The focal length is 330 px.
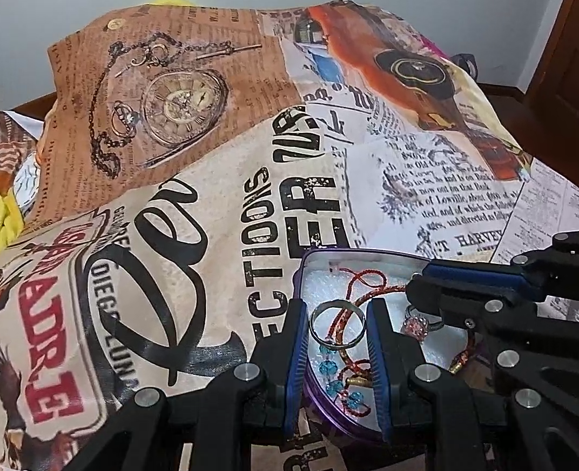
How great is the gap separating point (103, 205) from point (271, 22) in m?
0.508

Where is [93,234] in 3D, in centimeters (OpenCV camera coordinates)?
(-18.5, 0.0, 27.3)

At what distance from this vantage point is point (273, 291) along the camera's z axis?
0.190 m

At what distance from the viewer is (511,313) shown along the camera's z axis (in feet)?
0.305

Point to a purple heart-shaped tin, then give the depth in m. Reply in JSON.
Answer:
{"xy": [316, 258], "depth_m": 0.170}

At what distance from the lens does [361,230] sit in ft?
0.725

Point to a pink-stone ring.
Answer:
[416,325]

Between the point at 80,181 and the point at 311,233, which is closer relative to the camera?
the point at 311,233

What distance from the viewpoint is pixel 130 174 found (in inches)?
15.11

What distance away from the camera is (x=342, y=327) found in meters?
0.149

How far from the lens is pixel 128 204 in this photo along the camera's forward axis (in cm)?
32.8

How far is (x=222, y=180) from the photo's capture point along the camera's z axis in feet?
0.864

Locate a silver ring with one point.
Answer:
(336, 322)

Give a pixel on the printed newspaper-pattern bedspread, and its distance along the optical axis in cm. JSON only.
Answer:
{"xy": [284, 180], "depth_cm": 22.8}

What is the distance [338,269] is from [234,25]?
1.950 feet

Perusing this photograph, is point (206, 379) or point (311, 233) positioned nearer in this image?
point (206, 379)

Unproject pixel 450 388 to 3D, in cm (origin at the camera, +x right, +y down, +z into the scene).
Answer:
(3.7, 3.7, 6.7)

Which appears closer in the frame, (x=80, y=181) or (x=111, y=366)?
(x=111, y=366)

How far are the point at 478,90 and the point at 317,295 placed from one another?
24.46 inches

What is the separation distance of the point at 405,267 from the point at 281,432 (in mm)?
125

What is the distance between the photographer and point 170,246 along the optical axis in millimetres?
221
